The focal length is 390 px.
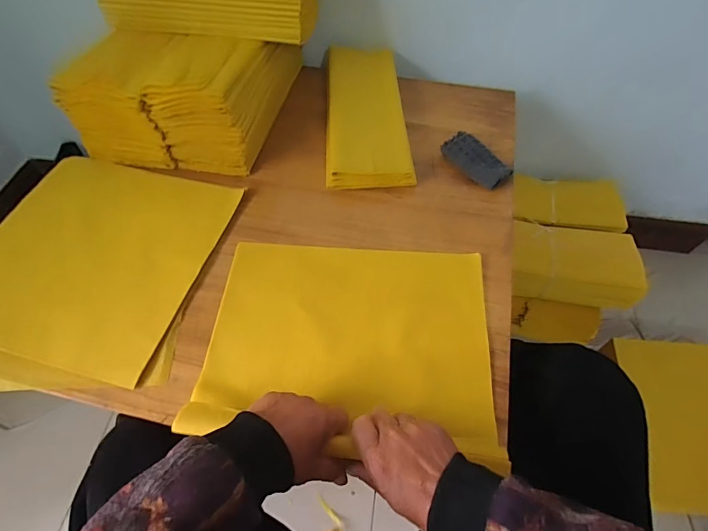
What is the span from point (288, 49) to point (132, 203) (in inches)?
14.58

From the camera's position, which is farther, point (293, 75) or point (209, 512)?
point (293, 75)

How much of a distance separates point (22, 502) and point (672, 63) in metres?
1.693

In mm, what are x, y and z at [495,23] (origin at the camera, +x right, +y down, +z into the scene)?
(369, -632, 1012)

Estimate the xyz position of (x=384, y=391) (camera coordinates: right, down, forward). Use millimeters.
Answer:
(34, 137, 422)

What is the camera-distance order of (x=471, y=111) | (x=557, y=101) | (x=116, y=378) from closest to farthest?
(x=116, y=378)
(x=471, y=111)
(x=557, y=101)

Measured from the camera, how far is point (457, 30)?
105.1 centimetres

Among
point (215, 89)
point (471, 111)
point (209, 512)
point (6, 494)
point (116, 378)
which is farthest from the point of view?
point (6, 494)

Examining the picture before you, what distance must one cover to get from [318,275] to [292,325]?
7.3 centimetres

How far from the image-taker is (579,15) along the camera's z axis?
0.912 m

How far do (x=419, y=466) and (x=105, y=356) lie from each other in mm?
358

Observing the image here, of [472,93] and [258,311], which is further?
[472,93]

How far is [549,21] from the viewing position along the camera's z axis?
951 mm

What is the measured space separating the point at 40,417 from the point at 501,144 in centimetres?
109.9

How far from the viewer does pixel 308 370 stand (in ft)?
1.434

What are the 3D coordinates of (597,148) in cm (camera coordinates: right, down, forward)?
(66.6, -32.1, 106.0)

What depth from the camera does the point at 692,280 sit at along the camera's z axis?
111.3cm

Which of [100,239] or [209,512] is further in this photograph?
[100,239]

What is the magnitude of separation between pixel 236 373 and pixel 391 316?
186 millimetres

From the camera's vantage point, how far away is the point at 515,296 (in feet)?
2.571

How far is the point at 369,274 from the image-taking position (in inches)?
19.06

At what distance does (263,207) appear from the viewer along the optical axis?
56.4cm

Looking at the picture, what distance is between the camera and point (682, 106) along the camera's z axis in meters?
0.876
